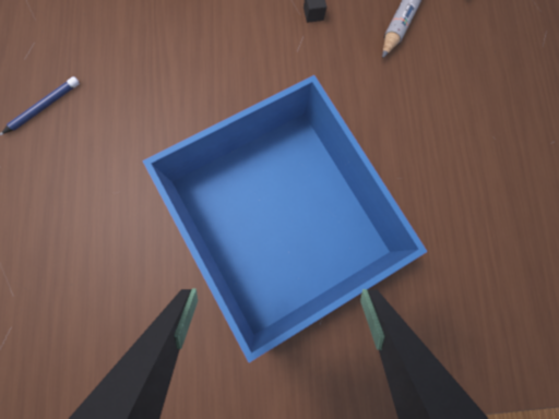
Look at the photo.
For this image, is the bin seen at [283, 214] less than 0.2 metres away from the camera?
No.
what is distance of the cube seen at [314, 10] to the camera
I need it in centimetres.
32.6 centimetres.
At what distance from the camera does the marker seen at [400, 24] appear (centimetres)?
32.6 centimetres.
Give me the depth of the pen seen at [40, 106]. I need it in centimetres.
30.3 centimetres.
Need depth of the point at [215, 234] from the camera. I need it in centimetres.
29.3 centimetres.
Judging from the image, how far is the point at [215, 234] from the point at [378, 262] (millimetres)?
155 millimetres.
